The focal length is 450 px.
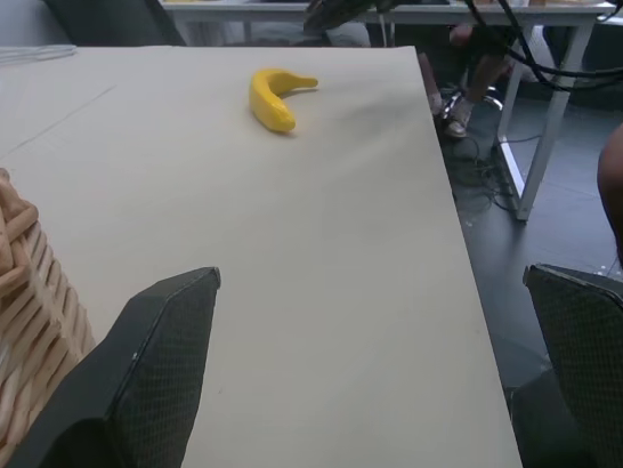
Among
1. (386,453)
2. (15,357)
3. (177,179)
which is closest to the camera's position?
(15,357)

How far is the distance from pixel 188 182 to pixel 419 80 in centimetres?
37.7

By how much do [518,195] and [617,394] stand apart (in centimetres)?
179.0

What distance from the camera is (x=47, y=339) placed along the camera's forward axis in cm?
13.4

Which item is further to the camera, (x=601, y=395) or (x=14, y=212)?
(x=14, y=212)

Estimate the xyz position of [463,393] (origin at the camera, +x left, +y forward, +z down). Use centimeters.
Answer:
(-6.9, 20.1, 7.3)

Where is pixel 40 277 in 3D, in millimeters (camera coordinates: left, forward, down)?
(84, 141, 14)

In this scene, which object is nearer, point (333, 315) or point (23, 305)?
point (23, 305)

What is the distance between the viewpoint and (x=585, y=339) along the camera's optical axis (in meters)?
0.079

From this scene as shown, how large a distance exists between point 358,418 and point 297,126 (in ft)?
1.116

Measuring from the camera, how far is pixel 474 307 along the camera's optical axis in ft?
0.813

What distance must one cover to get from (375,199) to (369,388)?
174mm

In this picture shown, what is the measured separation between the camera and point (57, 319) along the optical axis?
0.142 m

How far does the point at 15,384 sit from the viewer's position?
0.120 m

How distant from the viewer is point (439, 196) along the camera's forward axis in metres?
0.350

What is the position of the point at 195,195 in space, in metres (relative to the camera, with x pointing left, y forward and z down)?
(0.089, 0.352, -0.029)

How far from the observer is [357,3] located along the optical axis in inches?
17.03

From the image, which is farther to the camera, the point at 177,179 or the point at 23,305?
the point at 177,179

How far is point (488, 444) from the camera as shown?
0.180 m

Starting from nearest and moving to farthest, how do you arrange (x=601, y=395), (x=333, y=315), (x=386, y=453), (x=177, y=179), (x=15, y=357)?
(x=601, y=395)
(x=15, y=357)
(x=386, y=453)
(x=333, y=315)
(x=177, y=179)

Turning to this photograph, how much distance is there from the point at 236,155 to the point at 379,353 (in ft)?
0.833

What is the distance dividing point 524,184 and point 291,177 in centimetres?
148.3

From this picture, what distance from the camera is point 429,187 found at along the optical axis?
360 mm
